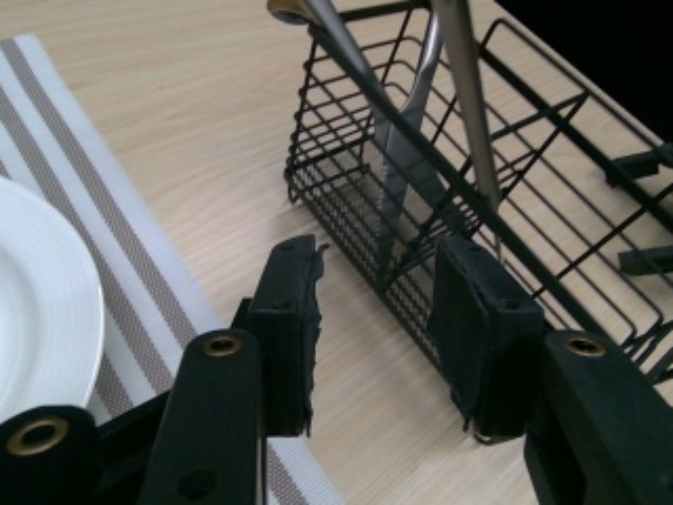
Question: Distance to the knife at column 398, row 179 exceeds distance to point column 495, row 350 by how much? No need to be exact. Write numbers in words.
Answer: Seven inches

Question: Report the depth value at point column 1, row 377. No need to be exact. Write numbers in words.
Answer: Eight inches

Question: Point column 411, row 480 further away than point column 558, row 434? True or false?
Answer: True

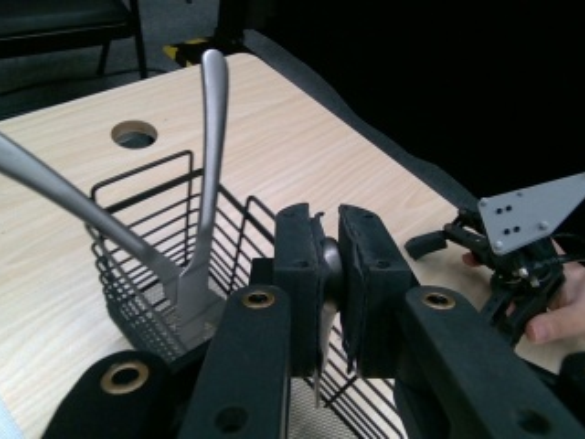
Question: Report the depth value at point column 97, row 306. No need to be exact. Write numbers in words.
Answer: Twelve inches

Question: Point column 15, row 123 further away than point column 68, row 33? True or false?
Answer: False

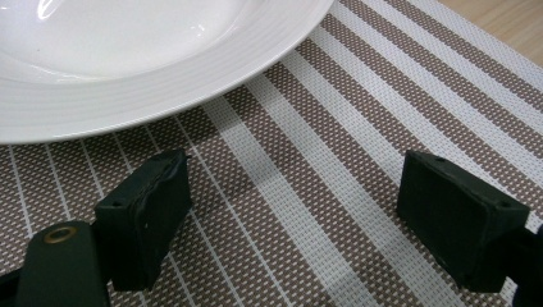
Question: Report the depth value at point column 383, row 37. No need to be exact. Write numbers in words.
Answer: Six inches

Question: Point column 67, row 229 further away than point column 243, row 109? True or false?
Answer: False

